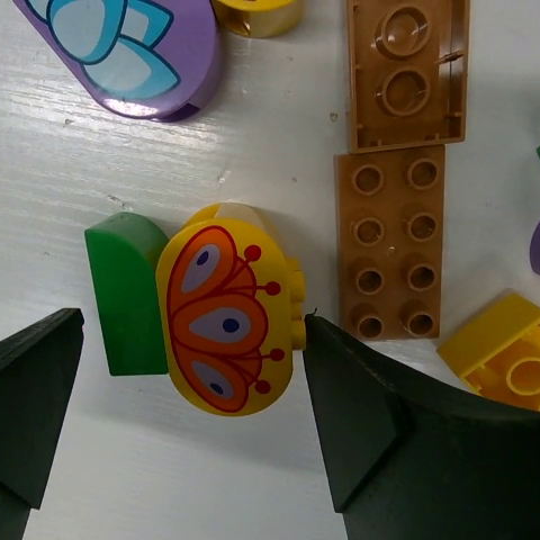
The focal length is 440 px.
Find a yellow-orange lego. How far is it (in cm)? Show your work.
Pixel: (231, 291)
Endpoints: (162, 319), (303, 299)
Span in pixels = √((303 - 162)² + (319 - 299)²) = 142 px
Real span ≈ 4.1 cm
Distance from the camera = focal length · real span / span in pixels = 440 · 4.1 / 142 = 12.7 cm
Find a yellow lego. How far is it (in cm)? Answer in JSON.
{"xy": [507, 353], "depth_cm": 13.4}
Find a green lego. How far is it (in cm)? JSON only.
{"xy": [125, 246], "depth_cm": 12.8}
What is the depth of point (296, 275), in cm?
12.6
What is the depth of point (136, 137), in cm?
14.7
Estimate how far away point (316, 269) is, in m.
0.153
